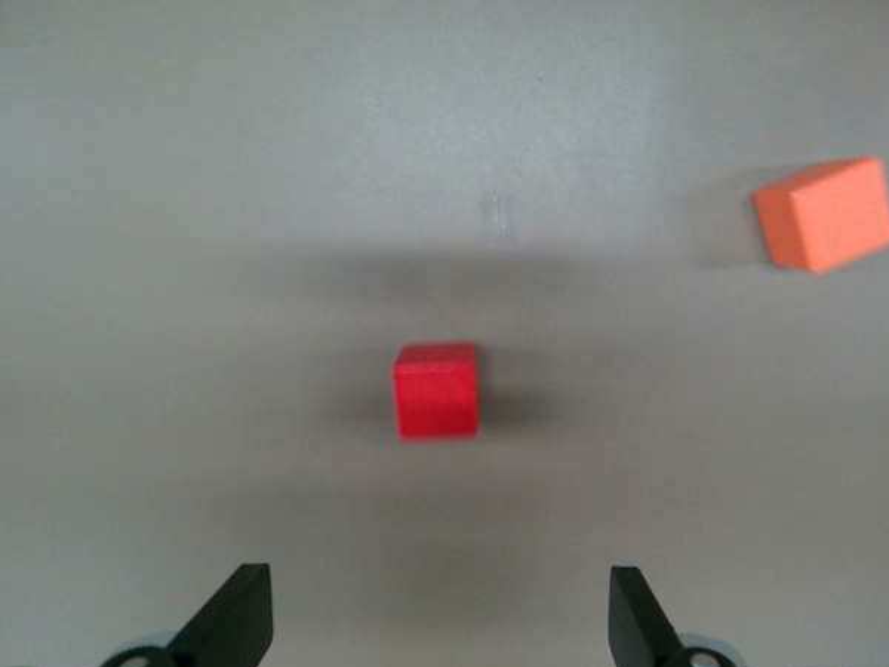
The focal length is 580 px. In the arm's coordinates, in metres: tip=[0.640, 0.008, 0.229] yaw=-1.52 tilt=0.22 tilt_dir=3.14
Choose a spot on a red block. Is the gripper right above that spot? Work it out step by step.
Red block: pixel (433, 374)
Spot straight below the gripper: (464, 371)
Gap right in the picture ≈ -0.018 m
Gap up in the picture ≈ -0.001 m
Picture right, in the arm's axes = (cos(yaw), sin(yaw)) = (cos(-1.52), sin(-1.52)) = (0.051, -0.999)
Picture up, in the arm's axes = (-sin(yaw), cos(yaw)) = (0.999, 0.051)
Move = gap right × picture right + gap up × picture up = -0.018 × (0.051, -0.999) + (-0.001) × (0.999, 0.051) = (-0.002, 0.018) m
Target = tip + move = (0.640, 0.008) + (-0.002, 0.018) = (0.638, 0.026) m
Distance to move = √((-0.002)² + 0.018²) = 0.018 m
Lined up (within 0.02 m)? 0.018 < 0.02, so yes
